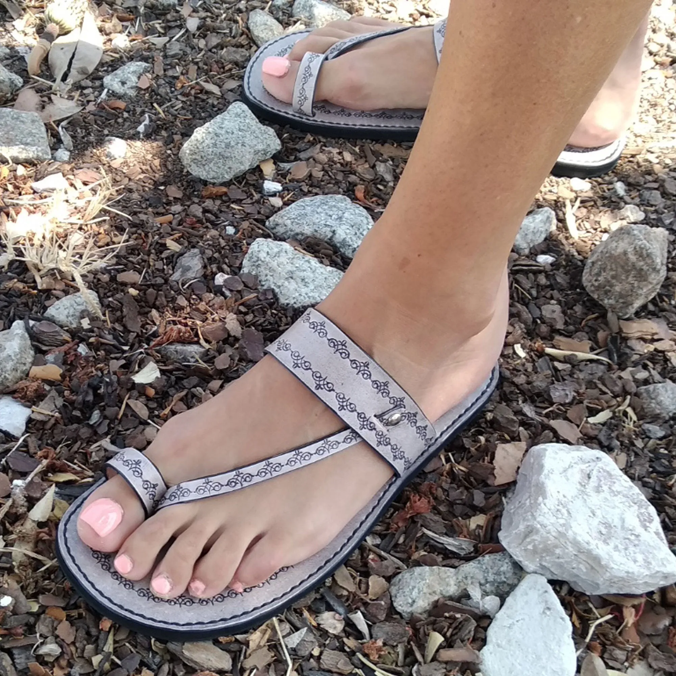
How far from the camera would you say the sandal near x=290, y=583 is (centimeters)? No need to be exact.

53

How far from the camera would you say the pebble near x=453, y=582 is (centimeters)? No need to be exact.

54

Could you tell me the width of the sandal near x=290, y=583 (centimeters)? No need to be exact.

11

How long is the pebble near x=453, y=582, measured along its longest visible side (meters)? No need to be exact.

0.06

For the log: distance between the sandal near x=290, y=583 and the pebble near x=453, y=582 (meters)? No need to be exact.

0.08

